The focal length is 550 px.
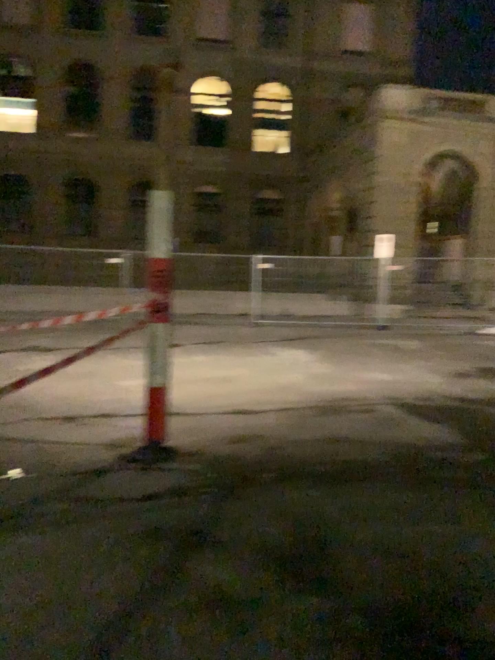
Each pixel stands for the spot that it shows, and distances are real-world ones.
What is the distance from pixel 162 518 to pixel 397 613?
1367 mm

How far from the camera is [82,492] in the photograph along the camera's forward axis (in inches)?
134

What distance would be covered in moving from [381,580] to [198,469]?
171 centimetres

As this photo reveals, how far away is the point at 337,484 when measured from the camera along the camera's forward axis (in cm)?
361

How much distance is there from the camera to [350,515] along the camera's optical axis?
313 centimetres

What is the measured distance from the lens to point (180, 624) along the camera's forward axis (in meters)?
2.15

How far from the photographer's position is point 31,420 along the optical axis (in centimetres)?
483

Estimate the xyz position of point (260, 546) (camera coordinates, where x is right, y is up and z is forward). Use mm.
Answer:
(70, -1128, 2768)

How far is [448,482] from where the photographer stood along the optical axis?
145 inches

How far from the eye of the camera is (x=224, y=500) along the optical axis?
3.33m

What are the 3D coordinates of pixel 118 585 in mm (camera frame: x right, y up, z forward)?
(-561, -1152, 2412)

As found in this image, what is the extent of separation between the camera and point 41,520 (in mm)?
3021

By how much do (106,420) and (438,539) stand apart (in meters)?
3.10

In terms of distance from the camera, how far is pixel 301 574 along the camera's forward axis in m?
2.51

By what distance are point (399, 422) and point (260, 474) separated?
5.72 ft

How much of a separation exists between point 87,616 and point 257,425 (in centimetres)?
287

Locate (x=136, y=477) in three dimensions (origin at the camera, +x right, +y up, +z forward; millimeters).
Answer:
(-738, -1036, 3691)
